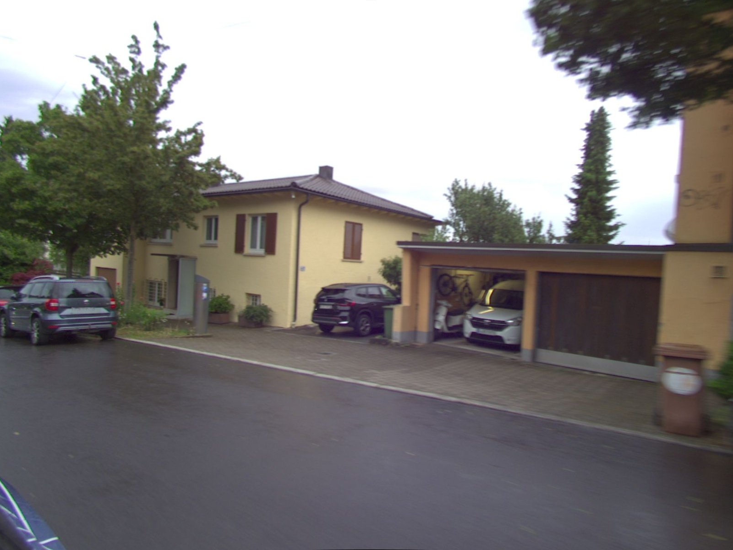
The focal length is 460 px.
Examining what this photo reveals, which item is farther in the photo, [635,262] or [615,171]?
[615,171]

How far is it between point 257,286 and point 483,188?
39.5 ft

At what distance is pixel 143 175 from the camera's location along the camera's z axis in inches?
539

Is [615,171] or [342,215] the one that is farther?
[615,171]

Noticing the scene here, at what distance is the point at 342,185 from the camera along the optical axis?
2166cm

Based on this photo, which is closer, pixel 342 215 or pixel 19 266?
pixel 342 215

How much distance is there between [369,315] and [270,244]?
191 inches

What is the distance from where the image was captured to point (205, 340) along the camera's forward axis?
12.9m

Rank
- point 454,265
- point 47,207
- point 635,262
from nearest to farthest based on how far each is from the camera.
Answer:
point 635,262, point 454,265, point 47,207

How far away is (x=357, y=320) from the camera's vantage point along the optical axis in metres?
14.1

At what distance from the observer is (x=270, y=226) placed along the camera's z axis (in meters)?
17.0

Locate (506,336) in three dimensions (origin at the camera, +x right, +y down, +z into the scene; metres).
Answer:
(3.57, 1.51, 11.60)

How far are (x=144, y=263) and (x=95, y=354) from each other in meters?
14.2

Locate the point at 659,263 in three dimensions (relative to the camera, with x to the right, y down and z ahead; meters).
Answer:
(5.86, -0.22, 9.06)

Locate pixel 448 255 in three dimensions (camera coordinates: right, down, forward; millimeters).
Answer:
(2173, -488, 12070)

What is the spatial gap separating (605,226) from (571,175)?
2.89 m

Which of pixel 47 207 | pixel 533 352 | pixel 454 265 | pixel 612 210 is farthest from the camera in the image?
pixel 612 210

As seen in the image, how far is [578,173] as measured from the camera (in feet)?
71.9

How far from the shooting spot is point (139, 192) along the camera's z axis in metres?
14.6

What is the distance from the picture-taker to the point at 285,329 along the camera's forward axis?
16.3 meters

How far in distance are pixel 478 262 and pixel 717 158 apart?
519 cm

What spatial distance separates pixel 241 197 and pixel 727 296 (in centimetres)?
1561

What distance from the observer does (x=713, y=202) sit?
8.51 m
